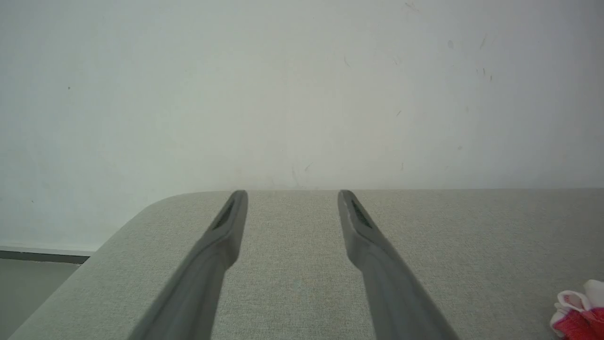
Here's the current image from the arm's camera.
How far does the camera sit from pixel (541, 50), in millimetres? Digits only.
423

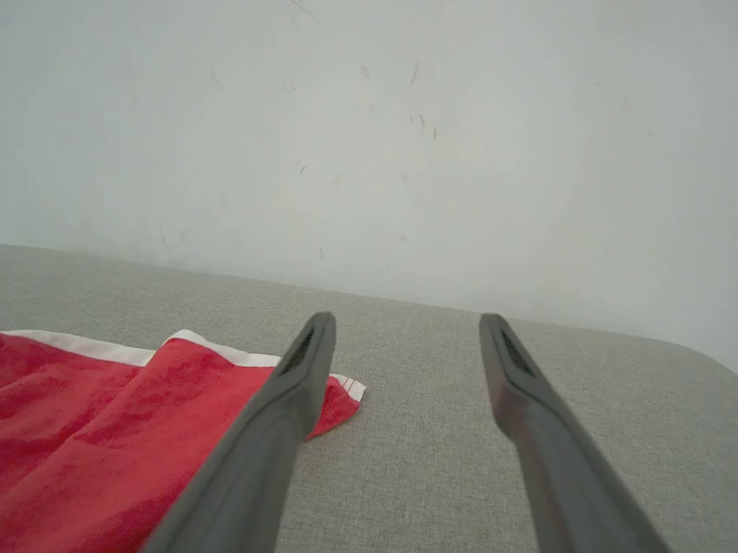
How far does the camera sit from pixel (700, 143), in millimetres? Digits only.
408

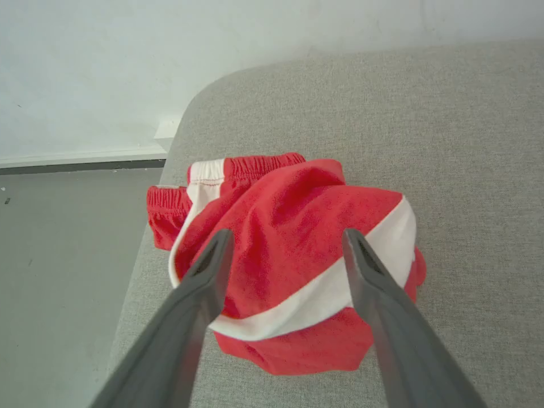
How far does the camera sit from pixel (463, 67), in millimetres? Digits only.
246

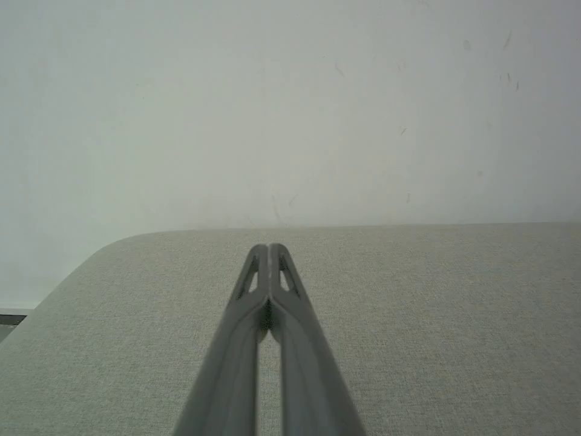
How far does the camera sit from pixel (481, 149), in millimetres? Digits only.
534

